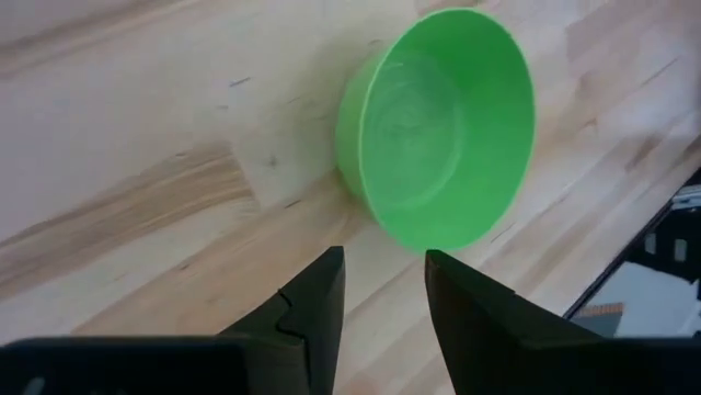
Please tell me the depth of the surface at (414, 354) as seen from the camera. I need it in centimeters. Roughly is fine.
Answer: ~27 centimeters
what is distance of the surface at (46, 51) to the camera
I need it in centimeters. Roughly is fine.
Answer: ~13 centimeters
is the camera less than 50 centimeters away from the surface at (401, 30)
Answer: Yep
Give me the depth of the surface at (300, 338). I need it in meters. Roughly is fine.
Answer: ~0.06 meters
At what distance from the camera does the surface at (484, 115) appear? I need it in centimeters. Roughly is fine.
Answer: ~22 centimeters
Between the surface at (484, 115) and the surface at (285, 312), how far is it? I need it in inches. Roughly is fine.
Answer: ~7 inches
